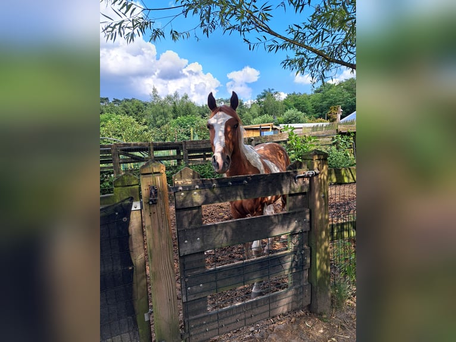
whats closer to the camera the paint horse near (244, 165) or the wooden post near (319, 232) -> The wooden post
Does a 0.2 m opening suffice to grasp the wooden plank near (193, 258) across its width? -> Yes
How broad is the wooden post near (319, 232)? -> Approx. 0.16 m
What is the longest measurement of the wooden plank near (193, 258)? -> Approx. 1.04 m
